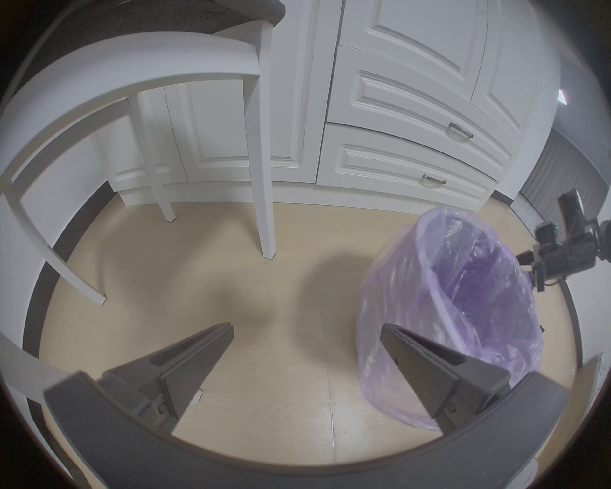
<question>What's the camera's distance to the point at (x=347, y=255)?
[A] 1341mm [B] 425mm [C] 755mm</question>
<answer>[B]</answer>
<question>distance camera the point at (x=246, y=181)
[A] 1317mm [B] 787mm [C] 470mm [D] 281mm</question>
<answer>[C]</answer>
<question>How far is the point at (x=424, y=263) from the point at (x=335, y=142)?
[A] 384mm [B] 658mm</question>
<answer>[A]</answer>
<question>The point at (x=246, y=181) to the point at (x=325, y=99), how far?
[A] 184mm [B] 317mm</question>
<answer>[B]</answer>
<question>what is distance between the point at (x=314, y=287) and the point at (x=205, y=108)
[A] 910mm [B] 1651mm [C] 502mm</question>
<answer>[C]</answer>
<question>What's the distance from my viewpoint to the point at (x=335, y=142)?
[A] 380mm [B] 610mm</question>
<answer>[A]</answer>
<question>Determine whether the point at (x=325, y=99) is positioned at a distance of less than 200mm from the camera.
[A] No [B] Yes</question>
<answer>[A]</answer>
